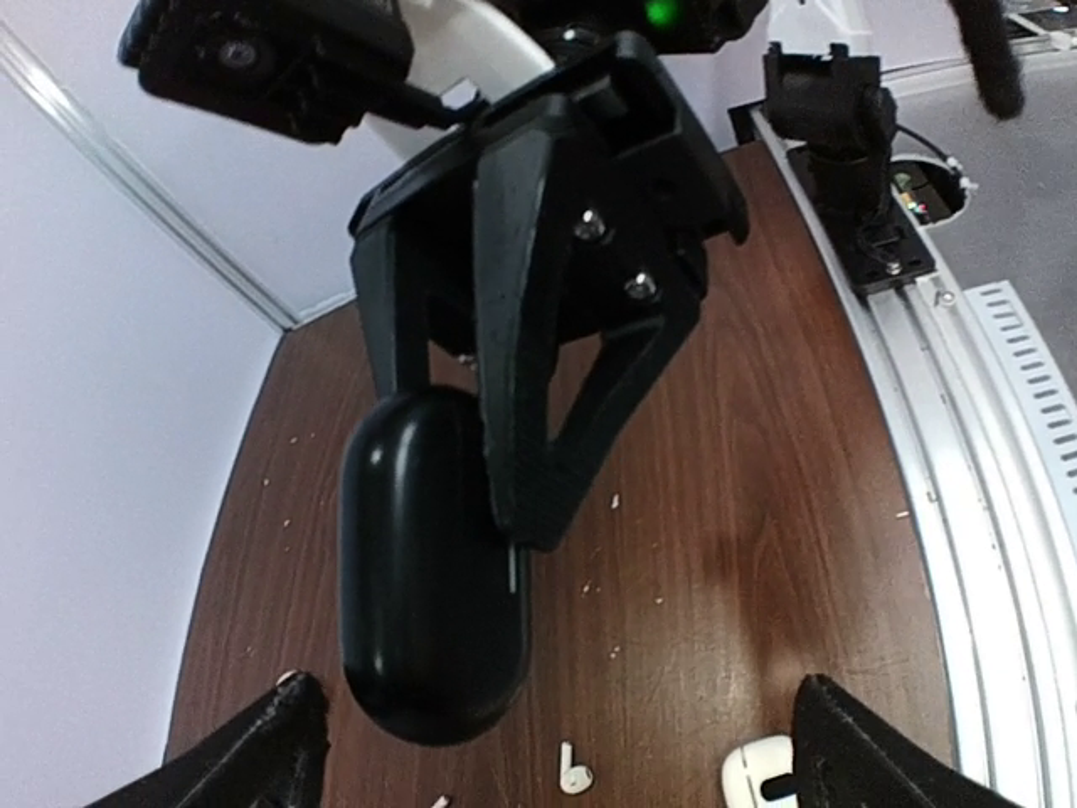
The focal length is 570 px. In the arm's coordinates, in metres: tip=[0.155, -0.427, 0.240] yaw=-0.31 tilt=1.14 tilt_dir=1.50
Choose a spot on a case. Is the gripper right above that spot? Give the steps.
Case: pixel (753, 773)
Where the gripper would land: (749, 752)
Gap right in the picture: about 0.001 m
Gap up in the picture: about -0.011 m
Picture right, in the arm's axes = (cos(yaw), sin(yaw)) = (cos(-0.31), sin(-0.31)) = (0.952, -0.305)
Picture up, in the arm's axes = (-sin(yaw), cos(yaw)) = (0.305, 0.952)
Move = gap right * picture right + gap up * picture up = 0.001 * (0.952, -0.305) + (-0.011) * (0.305, 0.952) = (-0.002, -0.011) m
Goal = tip + move = (0.155, -0.427) + (-0.002, -0.011) = (0.153, -0.438) m
Distance to move = sqrt((-0.002)^2 + (-0.011)^2) = 0.011 m
Lined up (within 0.02 m)? 0.011 < 0.02, so yes
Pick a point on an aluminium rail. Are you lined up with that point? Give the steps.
Aluminium rail: pixel (992, 558)
Where the gripper would land: (749, 752)
Gap right in the picture: about 0.149 m
Gap up in the picture: about 0.073 m
Picture right, in the arm's axes = (cos(yaw), sin(yaw)) = (cos(-0.31), sin(-0.31)) = (0.952, -0.305)
Picture up, in the arm's axes = (-sin(yaw), cos(yaw)) = (0.305, 0.952)
Move = gap right * picture right + gap up * picture up = 0.149 * (0.952, -0.305) + 0.073 * (0.305, 0.952) = (0.164, 0.024) m
Goal = tip + move = (0.155, -0.427) + (0.164, 0.024) = (0.319, -0.403) m
Distance to move = sqrt(0.164^2 + 0.024^2) = 0.166 m
Lined up (within 0.02 m)? 0.166 >= 0.02, so no
